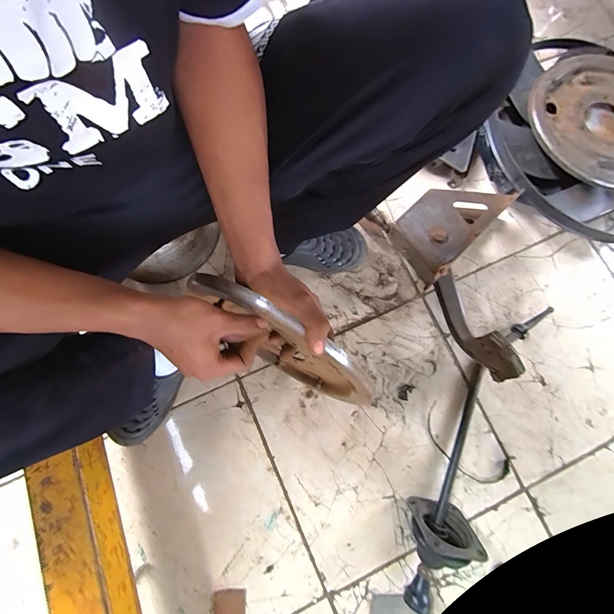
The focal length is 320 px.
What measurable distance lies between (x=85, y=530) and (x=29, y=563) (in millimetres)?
281

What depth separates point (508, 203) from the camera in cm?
61.5

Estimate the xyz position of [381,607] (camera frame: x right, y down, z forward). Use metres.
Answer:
(0.123, 0.494, 0.543)

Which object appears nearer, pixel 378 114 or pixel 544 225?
pixel 378 114

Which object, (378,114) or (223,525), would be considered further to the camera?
(223,525)

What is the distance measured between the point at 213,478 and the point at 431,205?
654 millimetres

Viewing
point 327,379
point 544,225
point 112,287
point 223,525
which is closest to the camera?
point 112,287

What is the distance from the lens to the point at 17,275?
0.267m

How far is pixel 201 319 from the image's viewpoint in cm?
30.8

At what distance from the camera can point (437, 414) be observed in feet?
2.019

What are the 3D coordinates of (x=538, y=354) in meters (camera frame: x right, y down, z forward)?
(0.449, 0.090, 0.642)

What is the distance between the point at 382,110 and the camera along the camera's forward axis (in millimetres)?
305

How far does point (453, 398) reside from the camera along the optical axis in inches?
24.55

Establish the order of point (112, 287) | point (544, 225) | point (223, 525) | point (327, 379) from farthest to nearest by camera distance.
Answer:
point (544, 225) > point (223, 525) > point (327, 379) > point (112, 287)

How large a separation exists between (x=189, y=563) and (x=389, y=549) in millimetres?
343

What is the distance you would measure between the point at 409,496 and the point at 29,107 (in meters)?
0.698

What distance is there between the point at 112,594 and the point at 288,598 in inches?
11.19

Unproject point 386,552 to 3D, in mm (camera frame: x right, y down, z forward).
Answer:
(137, 423, 566)

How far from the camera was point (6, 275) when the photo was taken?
26.2 centimetres

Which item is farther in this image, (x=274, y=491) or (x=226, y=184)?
(x=274, y=491)

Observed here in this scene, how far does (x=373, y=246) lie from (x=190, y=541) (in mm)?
645

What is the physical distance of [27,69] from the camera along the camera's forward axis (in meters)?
0.183

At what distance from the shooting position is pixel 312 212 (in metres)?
0.467
